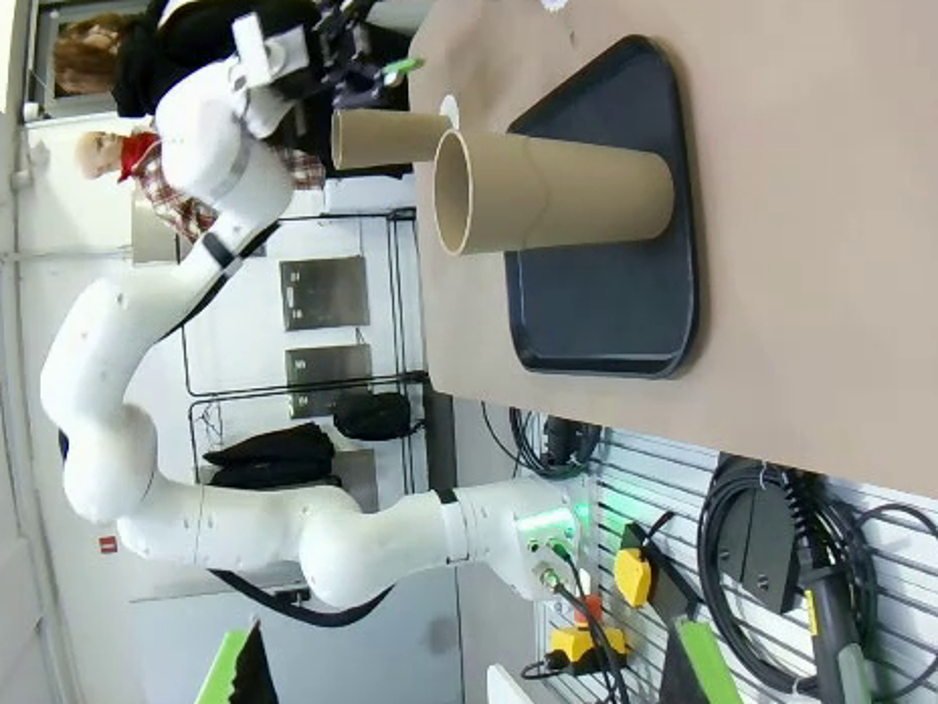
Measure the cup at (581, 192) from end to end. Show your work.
Actual size ≈ 17.1 cm
Opposite edges: (435, 192), (672, 192)
Apparent size = 672 - 435 = 237 px
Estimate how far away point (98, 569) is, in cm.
414.7
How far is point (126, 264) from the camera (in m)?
4.097
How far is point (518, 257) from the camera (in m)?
0.771
